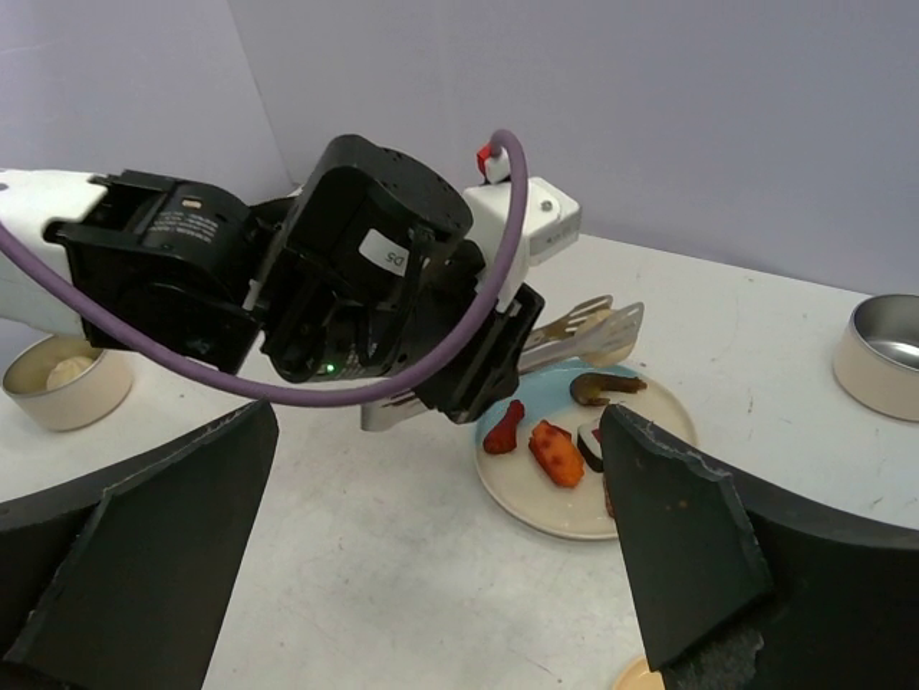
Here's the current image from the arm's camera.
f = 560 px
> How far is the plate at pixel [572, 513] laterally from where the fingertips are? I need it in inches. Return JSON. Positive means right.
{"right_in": 4.0}
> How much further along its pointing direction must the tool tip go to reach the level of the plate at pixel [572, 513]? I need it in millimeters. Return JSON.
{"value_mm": 116}
